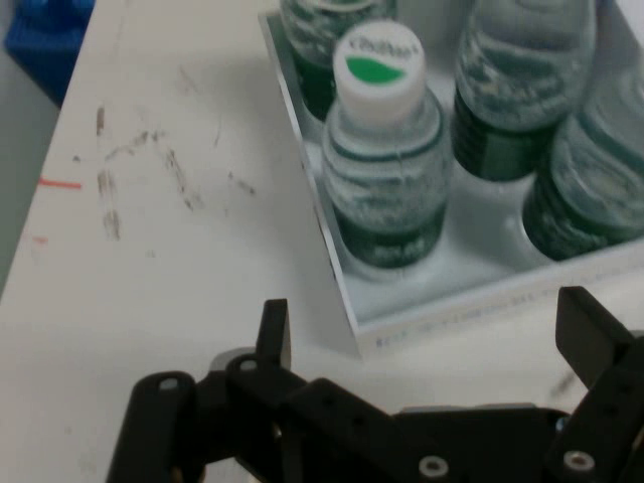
<question>will need to grip the bottle @ (385,145), how wide is it
(in centimetres)</question>
<answer>5.3 cm.</answer>
<question>How far into the scene is the bottle @ (385,145), counting from the camera (centimetres)?</question>
<answer>23.4 cm.</answer>
